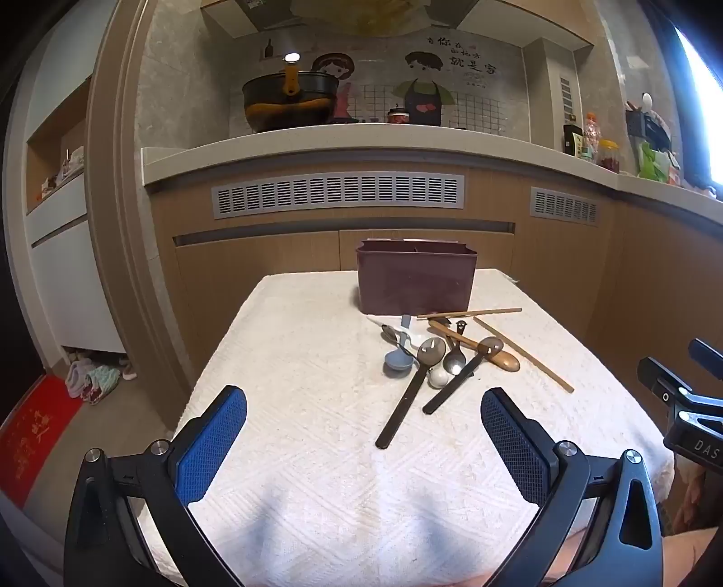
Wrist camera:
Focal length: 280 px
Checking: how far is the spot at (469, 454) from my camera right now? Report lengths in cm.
20.7

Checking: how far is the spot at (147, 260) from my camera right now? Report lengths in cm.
54.3

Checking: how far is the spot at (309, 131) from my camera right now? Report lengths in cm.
48.7

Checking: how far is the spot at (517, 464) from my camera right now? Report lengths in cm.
7.2

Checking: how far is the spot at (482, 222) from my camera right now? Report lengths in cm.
61.0

